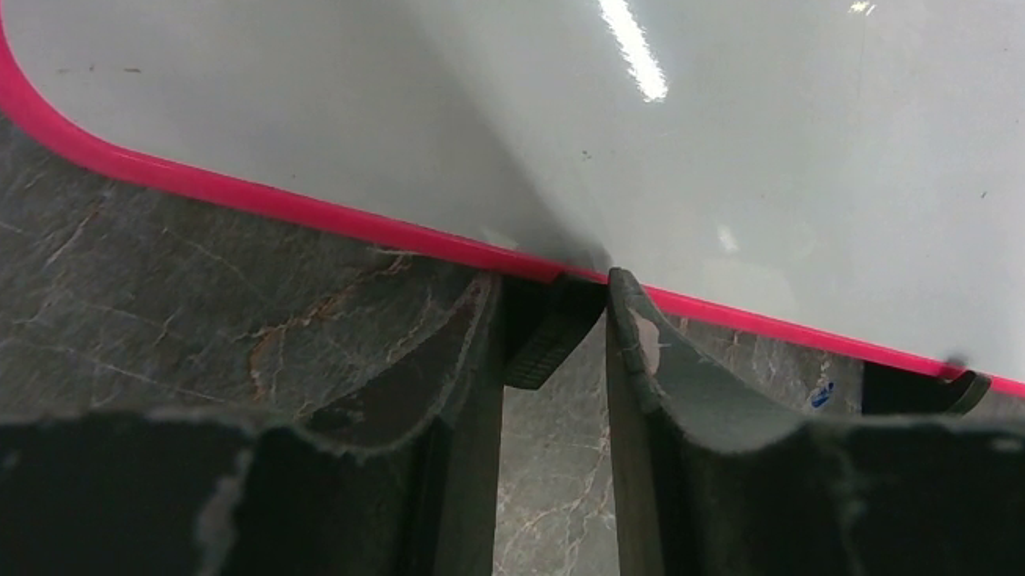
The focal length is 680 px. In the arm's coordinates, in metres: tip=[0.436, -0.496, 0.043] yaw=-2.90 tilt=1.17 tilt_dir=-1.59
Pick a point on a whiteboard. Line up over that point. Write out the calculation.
Whiteboard: at (674, 27)
Where the gripper would land: (552, 286)
Gap right in the picture ≈ 0.020 m
Gap up in the picture ≈ 0.058 m
Picture right, in the arm's axes = (cos(yaw), sin(yaw)) = (cos(-2.90), sin(-2.90)) = (-0.971, -0.239)
Picture up, in the arm's axes = (-sin(yaw), cos(yaw)) = (0.239, -0.971)
Move = gap right × picture right + gap up × picture up = 0.020 × (-0.971, -0.239) + 0.058 × (0.239, -0.971) = (-0.006, -0.061) m
New position = tip + move = (0.436, -0.496) + (-0.006, -0.061) = (0.430, -0.557) m
Distance to move = √((-0.006)² + (-0.061)²) = 0.061 m
Lined up before the move (within 0.02 m)? 0.061 ≥ 0.02, so no
